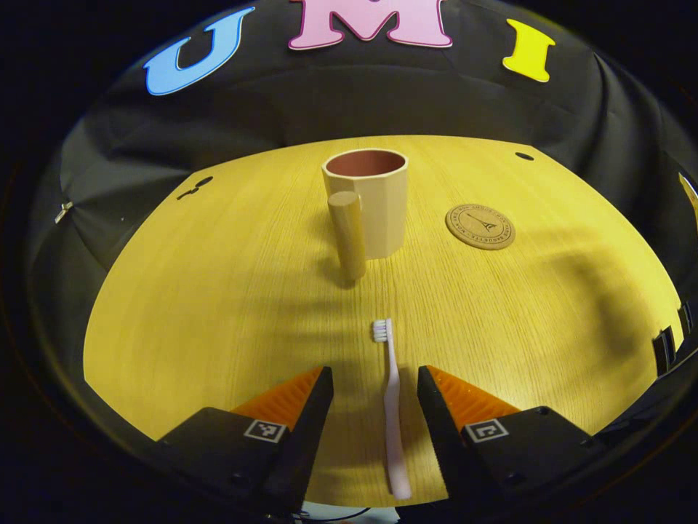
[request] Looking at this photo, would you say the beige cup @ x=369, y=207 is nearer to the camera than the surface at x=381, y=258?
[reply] Yes
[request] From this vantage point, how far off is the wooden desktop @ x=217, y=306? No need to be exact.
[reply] Approximately 221 mm
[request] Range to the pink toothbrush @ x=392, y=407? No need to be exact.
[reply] Approximately 132 mm
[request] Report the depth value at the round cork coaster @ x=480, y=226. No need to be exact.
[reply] Approximately 249 mm
